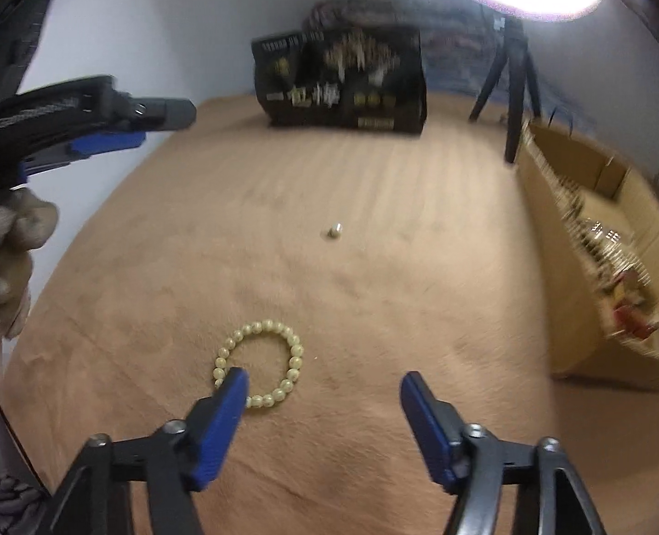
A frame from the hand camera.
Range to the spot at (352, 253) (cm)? About 20.9cm.
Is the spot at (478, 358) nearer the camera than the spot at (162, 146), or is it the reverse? The spot at (478, 358).
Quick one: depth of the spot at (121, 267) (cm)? About 24.5cm.
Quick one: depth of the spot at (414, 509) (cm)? About 9.9cm.
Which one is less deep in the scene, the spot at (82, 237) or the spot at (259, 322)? The spot at (259, 322).
